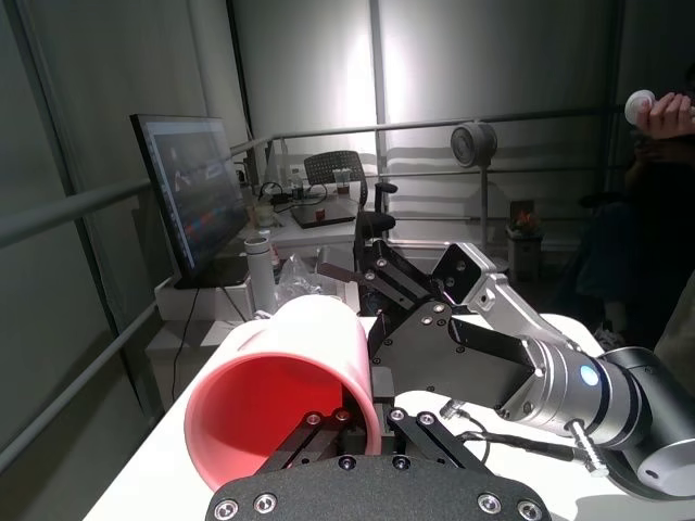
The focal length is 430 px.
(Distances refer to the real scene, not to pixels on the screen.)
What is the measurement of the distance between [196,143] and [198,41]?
1.629 meters

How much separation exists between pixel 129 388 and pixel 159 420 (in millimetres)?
209

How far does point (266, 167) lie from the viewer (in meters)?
3.523

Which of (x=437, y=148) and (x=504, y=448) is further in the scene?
(x=437, y=148)

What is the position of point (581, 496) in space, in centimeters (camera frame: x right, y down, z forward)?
(22.4, 22.3, 39.7)

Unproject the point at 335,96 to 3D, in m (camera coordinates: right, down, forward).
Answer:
(-0.067, -1.241, 3.214)

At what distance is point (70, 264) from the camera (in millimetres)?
1176

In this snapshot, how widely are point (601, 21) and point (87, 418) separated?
344.8cm

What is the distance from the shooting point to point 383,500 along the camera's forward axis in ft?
0.334

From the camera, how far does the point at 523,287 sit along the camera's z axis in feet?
9.074

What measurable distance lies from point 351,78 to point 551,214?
178.9cm

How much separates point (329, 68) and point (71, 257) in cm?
250.7

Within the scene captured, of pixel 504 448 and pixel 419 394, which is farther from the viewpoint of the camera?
pixel 419 394

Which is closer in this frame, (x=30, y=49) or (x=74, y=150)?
(x=30, y=49)

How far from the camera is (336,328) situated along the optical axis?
0.180 m

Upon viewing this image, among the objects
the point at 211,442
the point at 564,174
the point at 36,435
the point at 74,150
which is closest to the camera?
the point at 211,442

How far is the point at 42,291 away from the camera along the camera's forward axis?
106.4 centimetres

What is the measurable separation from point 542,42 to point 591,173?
0.955 metres

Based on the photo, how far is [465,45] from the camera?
290.8cm

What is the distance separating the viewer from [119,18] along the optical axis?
1.610m

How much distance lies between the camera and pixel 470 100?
3.022 m

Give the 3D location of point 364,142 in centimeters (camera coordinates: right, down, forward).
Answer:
(15.8, -90.3, 328.0)

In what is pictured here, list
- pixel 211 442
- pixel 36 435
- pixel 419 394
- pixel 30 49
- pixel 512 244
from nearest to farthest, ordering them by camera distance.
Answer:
pixel 211 442
pixel 419 394
pixel 36 435
pixel 30 49
pixel 512 244
